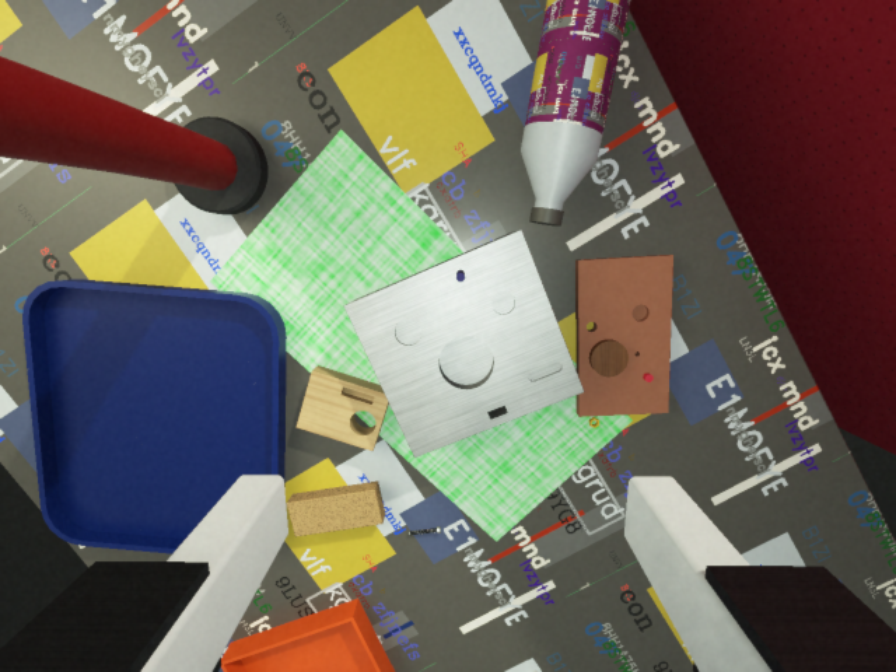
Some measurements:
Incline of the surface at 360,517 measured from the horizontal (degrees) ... 0
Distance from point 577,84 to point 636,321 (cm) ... 22.9
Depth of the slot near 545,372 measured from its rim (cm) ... 0.5
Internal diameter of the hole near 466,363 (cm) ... 5.2
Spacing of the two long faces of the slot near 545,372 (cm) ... 1.0
